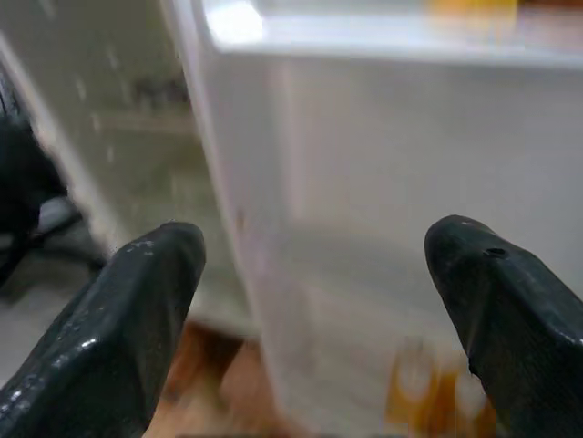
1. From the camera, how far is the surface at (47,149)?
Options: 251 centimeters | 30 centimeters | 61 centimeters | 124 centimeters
61 centimeters
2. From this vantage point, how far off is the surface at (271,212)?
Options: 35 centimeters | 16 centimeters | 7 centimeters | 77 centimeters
35 centimeters
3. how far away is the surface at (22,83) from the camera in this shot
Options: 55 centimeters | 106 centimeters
55 centimeters
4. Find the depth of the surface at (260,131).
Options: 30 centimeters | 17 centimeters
30 centimeters
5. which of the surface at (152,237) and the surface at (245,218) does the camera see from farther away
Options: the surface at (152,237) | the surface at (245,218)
the surface at (245,218)
